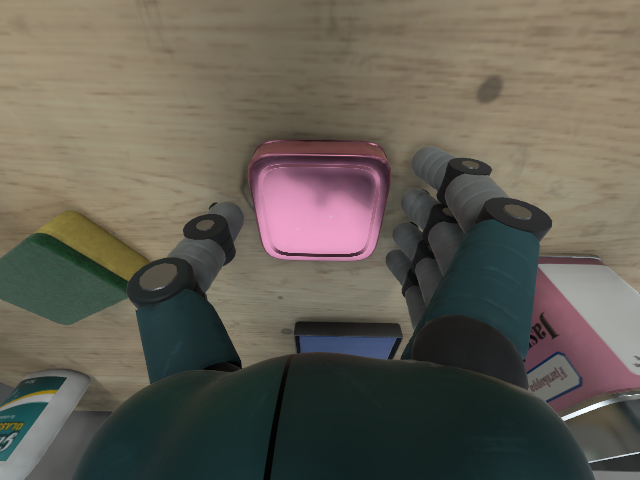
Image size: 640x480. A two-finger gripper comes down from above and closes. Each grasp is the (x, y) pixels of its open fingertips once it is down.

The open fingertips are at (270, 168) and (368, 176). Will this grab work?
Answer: No

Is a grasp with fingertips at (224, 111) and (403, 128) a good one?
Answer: No

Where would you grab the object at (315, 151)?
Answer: [[247, 202], [390, 204]]

